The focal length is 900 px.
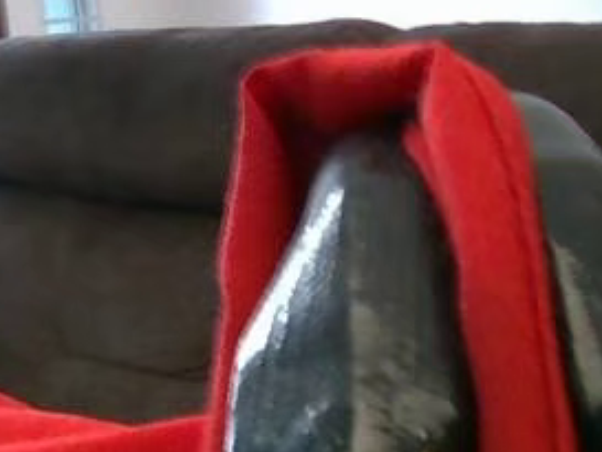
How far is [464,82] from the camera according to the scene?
72 mm

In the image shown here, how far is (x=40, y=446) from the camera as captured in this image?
0.327 ft

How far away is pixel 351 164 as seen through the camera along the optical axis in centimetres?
7.2

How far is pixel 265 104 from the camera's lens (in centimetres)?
8.2

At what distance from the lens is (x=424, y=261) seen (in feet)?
0.200

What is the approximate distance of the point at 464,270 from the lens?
6.0 cm

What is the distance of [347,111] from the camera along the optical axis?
0.078m
